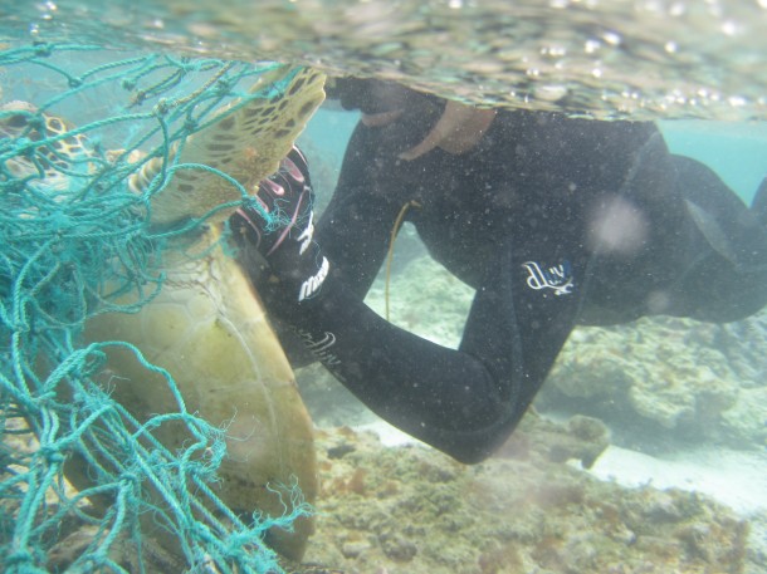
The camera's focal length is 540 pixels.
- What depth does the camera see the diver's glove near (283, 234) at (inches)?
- 28.8 in.
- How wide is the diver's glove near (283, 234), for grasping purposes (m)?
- 0.107 m.
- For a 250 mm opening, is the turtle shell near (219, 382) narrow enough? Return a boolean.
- False
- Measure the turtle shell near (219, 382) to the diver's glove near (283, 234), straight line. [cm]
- 21.4 cm.
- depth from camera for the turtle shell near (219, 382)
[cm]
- 71.4 cm.
